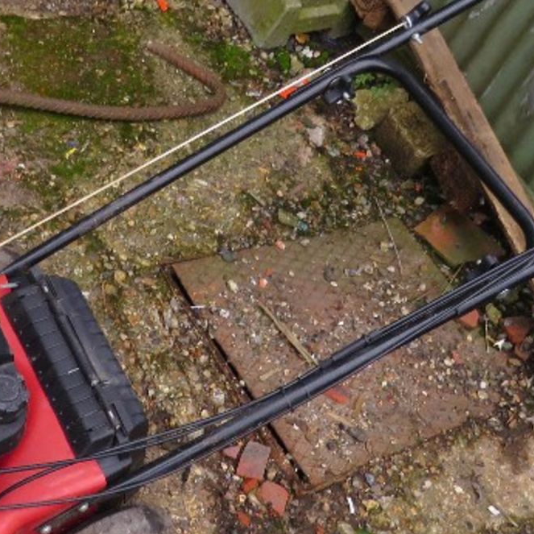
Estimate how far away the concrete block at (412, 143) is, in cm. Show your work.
Edges: (385, 113), (428, 164)
Real size ~ 22.8 cm
Apparent size = sqrt((428 - 385)**2 + (164 - 113)**2) = 67 px
Focal length ~ 1060 px
Distance from the camera = focal length * real size / apparent size = 1060 * 22.8 / 67 = 360.7 cm
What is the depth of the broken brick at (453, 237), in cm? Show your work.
Edges: (439, 208), (491, 260)
Real size ~ 24.7 cm
Apparent size = sqrt((491 - 439)**2 + (260 - 208)**2) = 74 px
Distance from the camera = focal length * real size / apparent size = 1060 * 24.7 / 74 = 353.8 cm
